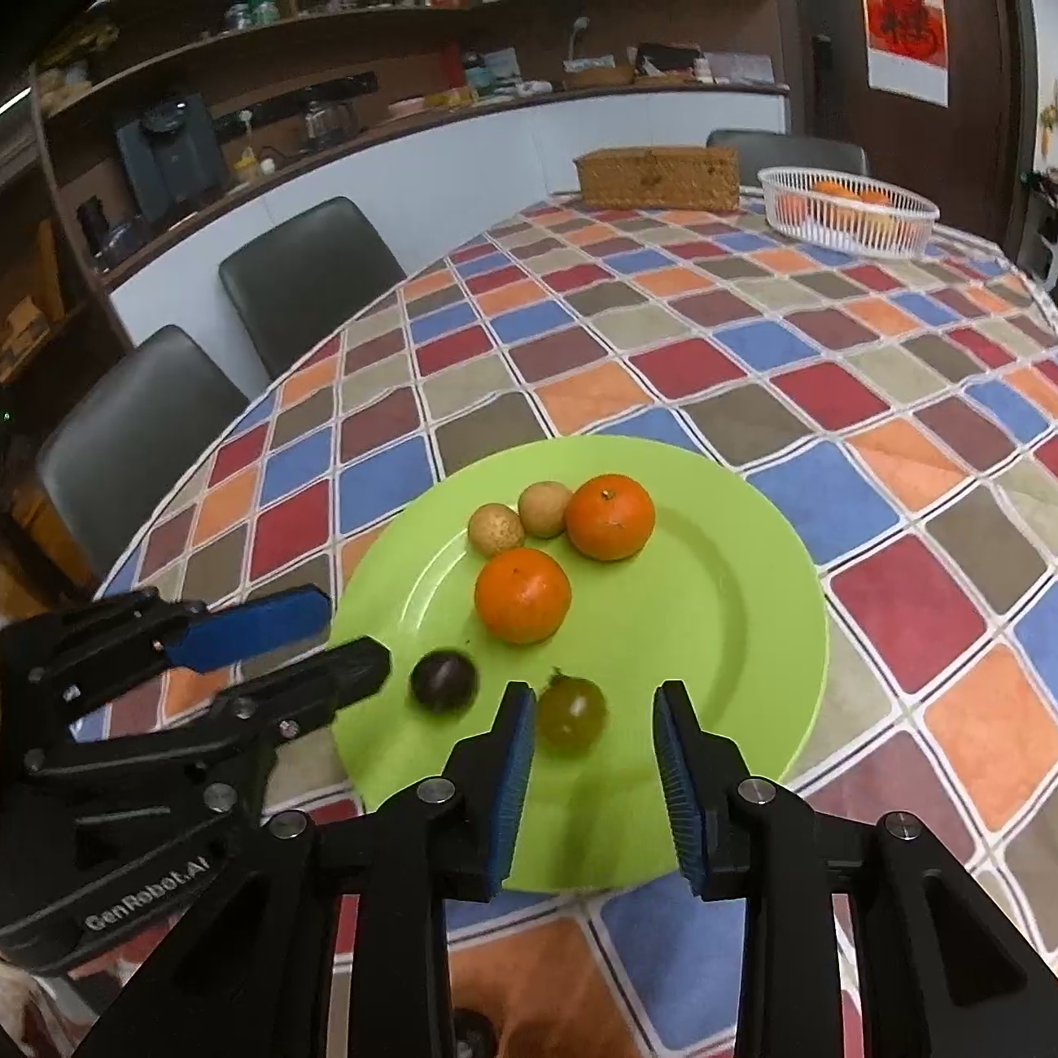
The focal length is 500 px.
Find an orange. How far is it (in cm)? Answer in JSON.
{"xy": [521, 589], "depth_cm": 20.0}
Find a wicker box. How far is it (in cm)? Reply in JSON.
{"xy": [620, 177], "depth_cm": 62.7}
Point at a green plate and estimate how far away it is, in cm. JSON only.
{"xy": [719, 608], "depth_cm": 21.5}
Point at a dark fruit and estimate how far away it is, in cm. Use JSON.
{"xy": [444, 681], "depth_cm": 19.0}
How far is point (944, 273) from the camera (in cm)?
45.8
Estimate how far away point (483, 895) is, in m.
0.066
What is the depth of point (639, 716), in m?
0.193
